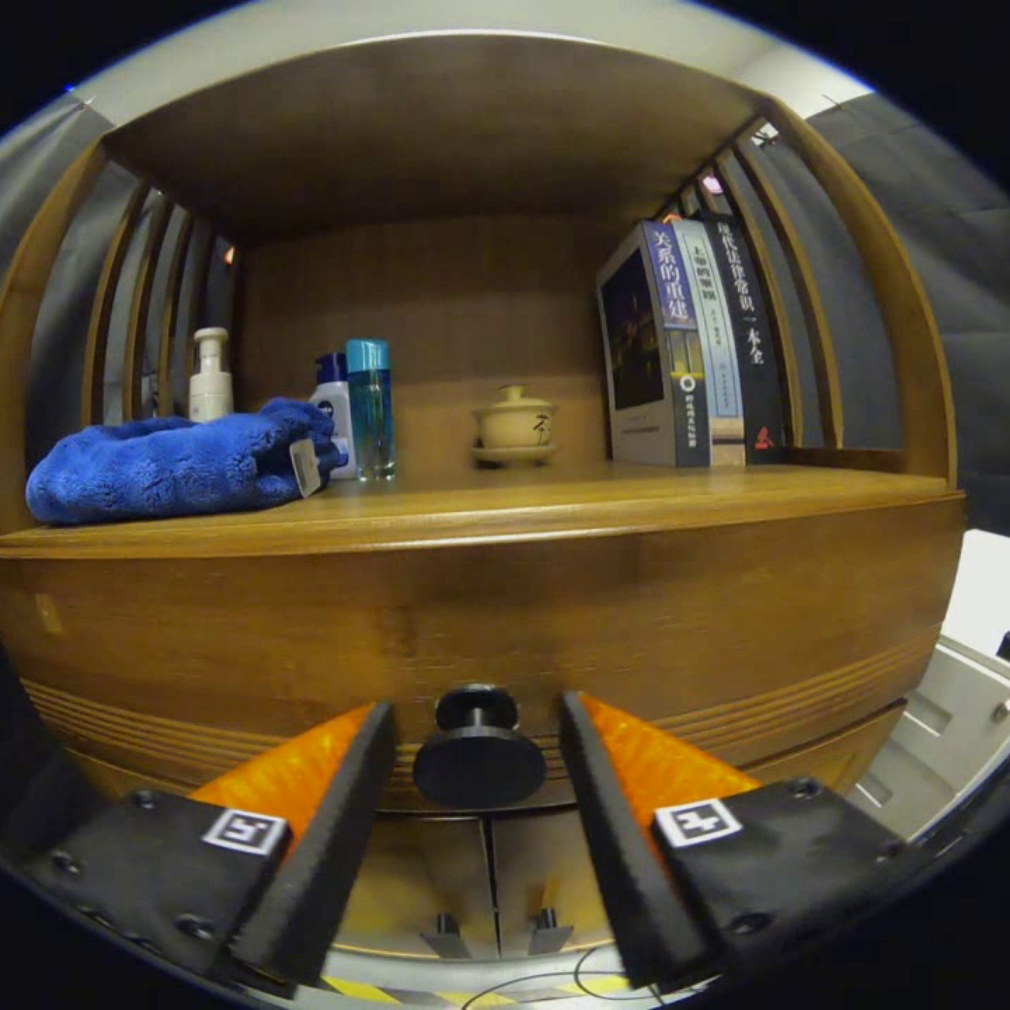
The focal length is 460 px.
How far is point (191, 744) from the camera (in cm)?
15.9
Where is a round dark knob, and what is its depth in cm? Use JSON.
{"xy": [480, 758], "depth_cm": 12.1}
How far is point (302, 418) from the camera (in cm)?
27.6
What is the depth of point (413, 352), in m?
0.485
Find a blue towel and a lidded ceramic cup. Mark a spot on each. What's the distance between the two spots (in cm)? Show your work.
Blue towel: at (181, 465), depth ≈ 17.8 cm
Lidded ceramic cup: at (516, 422), depth ≈ 40.8 cm
Difference in the image plane ≈ 18.8 cm
Depth difference = 40.8 - 17.8 = 23.0 cm
Straight-line distance = √(difference in the image plane² + depth difference²) = √(18.8² + 23.0²) = 29.7 cm
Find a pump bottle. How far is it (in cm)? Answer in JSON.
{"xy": [212, 375], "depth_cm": 37.2}
